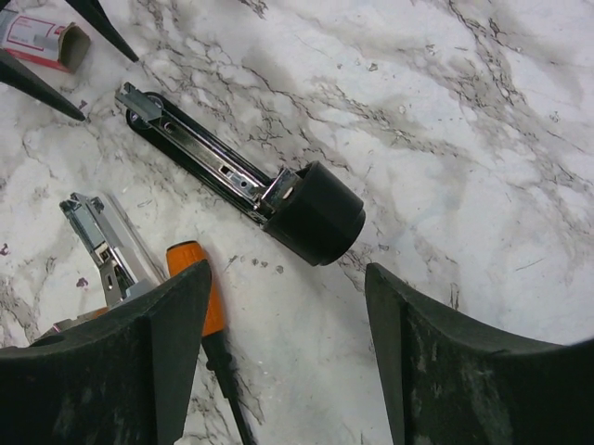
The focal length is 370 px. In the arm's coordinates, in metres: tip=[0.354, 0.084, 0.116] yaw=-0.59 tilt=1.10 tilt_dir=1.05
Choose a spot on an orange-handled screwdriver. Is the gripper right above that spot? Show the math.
Orange-handled screwdriver: at (184, 254)
Spot straight below the gripper: (312, 287)
Gap right in the image ≈ -0.083 m
Gap up in the image ≈ 0.021 m
Image right, in the arm's axes = (cos(yaw), sin(yaw)) = (cos(-0.59), sin(-0.59)) = (0.831, -0.556)
Image up, in the arm's axes = (-sin(yaw), cos(yaw)) = (0.556, 0.831)
Move = gap right × image right + gap up × image up = -0.083 × (0.831, -0.556) + 0.021 × (0.556, 0.831) = (-0.057, 0.064) m
Goal = tip + move = (0.354, 0.084) + (-0.057, 0.064) = (0.297, 0.148) m
Distance to move = √((-0.057)² + 0.064²) = 0.086 m
Lined up (within 0.02 m)? 0.086 ≥ 0.02, so no
